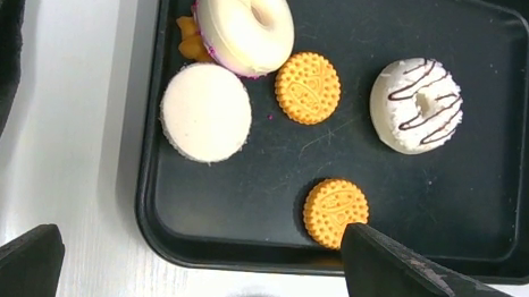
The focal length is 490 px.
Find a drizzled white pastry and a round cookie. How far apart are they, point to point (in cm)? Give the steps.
Drizzled white pastry: pixel (414, 95), depth ≈ 33.9 cm
Round cookie: pixel (308, 82), depth ≈ 32.9 cm
Difference across the image ≈ 7.7 cm
Depth difference = 33.9 - 32.9 = 1.0 cm
Straight-line distance = sqrt(difference across the image^2 + depth difference^2) = sqrt(7.7^2 + 1.0^2) = 7.8 cm
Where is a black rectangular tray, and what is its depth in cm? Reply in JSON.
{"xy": [392, 0], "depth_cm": 36.9}
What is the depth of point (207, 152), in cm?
28.4
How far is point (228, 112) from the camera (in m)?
0.290
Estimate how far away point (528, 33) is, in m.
0.416
